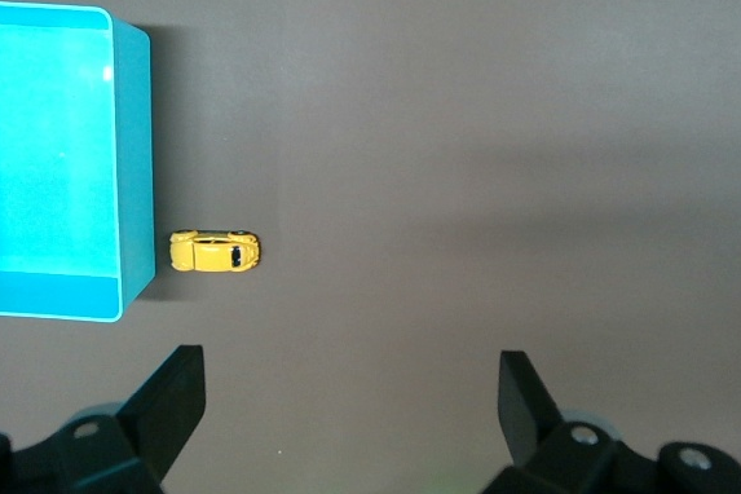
(1) If the yellow beetle car were dragged vertically to the bottom of the photo, would the bottom-right quarter contain it?
Solution: no
(2) The yellow beetle car would vanish from the frame earliest under a pan in which direction, left or right?
Solution: right
